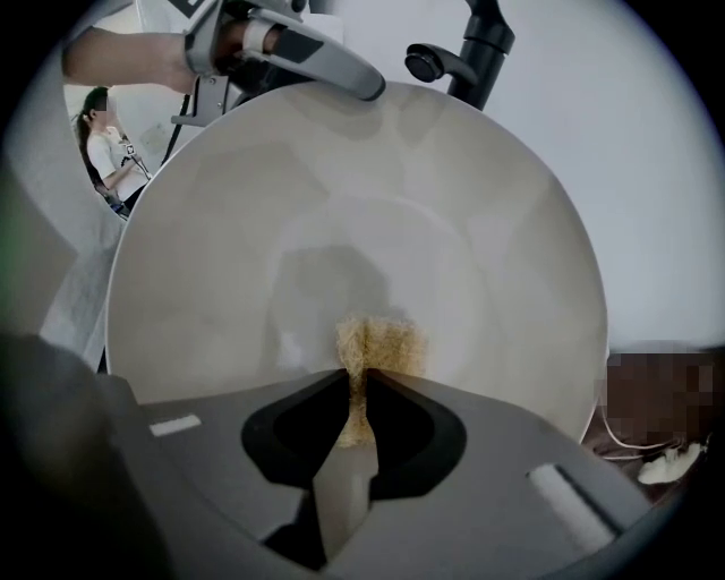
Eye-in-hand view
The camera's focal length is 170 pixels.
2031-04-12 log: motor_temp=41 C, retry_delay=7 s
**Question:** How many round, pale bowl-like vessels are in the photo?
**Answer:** There is one.

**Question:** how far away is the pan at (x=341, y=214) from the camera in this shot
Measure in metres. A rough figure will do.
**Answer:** 0.13 metres

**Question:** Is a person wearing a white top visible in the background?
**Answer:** Yes, on the left.

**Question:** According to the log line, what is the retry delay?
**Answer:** 7 s

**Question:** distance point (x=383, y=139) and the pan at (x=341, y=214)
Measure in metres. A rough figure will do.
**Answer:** 0.08 metres

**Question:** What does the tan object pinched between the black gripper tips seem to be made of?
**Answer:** It seems to be made of coarse, tangled fibres.

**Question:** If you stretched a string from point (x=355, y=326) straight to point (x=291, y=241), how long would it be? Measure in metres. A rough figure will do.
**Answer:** 0.08 metres

